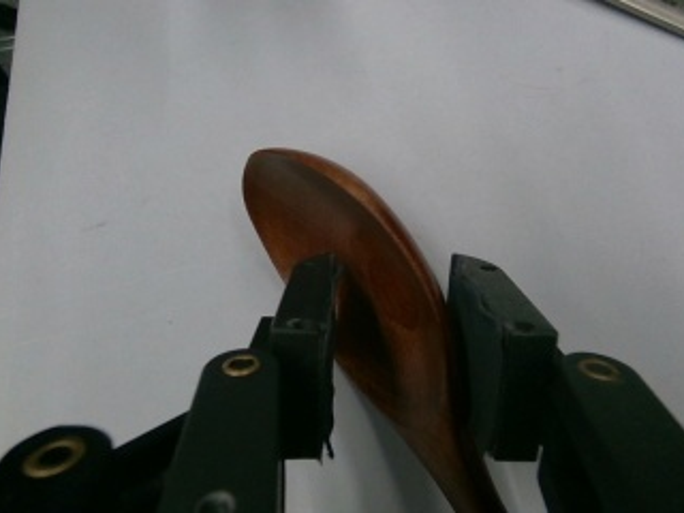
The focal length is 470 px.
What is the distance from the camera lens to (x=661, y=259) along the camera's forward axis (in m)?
0.114

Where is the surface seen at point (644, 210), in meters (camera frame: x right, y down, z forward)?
(0.078, -0.012, 0.119)

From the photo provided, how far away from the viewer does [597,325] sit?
109 millimetres

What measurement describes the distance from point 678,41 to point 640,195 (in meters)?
0.057

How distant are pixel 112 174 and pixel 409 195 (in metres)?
0.086

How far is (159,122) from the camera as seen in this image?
0.461ft

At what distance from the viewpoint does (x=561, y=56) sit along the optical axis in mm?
140

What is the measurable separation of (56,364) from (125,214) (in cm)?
4.2

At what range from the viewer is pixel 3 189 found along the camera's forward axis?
135mm

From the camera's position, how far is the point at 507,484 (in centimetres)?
9.0

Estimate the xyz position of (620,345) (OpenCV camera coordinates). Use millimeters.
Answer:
(65, 21, 107)

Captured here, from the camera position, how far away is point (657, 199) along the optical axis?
12.0 cm

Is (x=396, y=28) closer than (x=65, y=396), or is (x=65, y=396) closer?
(x=65, y=396)

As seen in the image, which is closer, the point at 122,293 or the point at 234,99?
the point at 122,293

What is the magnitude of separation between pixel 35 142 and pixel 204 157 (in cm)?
5.4

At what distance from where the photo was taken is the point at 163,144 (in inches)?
5.42
